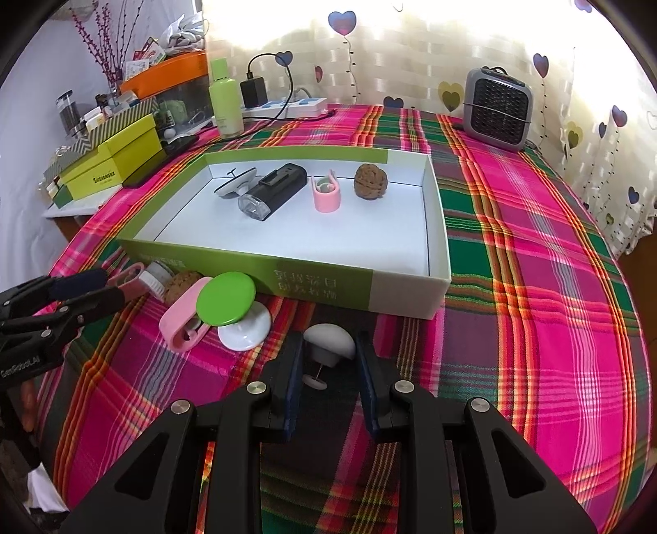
Question: Depth to the domed cap seen at x=329, y=339, please.
a: 0.200m b: 0.664m c: 0.110m d: 0.365m
Answer: c

Question: Would you say the spot at x=269, y=258 is behind the spot at x=388, y=416, depth-wise, from the camera's view?
a: No b: Yes
Answer: b

Question: is the spot at x=483, y=152 further away than 0.1m from cam
a: Yes b: No
Answer: a

Question: Please report the distance between the lens and the spot at x=203, y=344.
a: 0.037m b: 0.071m c: 0.020m d: 0.134m
Answer: d

